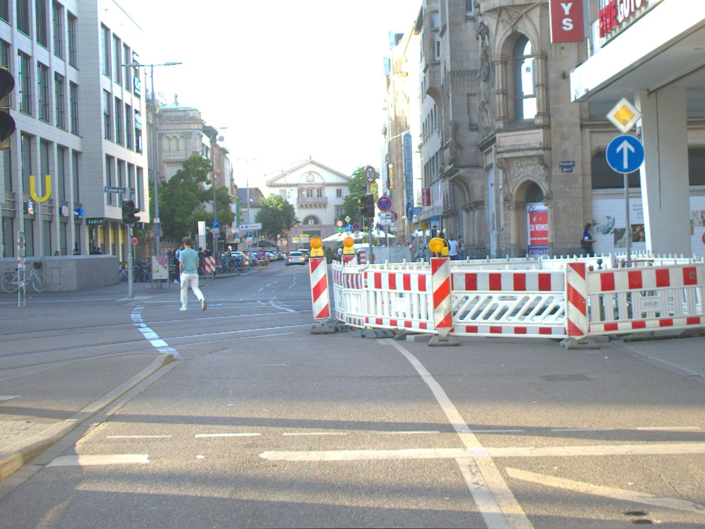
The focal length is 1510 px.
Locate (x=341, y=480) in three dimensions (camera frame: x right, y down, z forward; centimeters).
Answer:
(-7, 136, 955)

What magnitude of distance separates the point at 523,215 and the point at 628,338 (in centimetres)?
3096

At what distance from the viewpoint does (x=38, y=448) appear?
10.8m

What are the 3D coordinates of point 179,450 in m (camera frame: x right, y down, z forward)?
(-1.25, 1.34, 10.97)

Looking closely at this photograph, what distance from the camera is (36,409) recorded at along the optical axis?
44.8 feet

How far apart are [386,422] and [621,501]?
161 inches

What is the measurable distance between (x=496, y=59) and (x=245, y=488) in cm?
4984

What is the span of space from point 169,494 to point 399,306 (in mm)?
14369

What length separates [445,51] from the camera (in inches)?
3056

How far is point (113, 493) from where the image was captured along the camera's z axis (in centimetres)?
913

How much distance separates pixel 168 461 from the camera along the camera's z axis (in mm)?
10492

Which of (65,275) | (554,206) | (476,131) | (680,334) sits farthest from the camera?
(476,131)

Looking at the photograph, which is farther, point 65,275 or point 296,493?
point 65,275

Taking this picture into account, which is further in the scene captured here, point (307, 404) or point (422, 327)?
point (422, 327)

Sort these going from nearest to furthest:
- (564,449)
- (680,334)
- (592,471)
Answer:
(592,471) < (564,449) < (680,334)

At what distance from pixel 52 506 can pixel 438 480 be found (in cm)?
239

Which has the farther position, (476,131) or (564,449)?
(476,131)

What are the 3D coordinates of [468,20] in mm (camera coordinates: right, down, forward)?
(4805, -10035, 62616)

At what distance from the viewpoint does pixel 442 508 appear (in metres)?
8.56

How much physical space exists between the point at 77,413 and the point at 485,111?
166ft

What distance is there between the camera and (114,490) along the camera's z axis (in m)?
9.25

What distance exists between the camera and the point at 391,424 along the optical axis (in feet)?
40.6

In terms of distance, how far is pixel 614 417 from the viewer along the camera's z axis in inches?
501
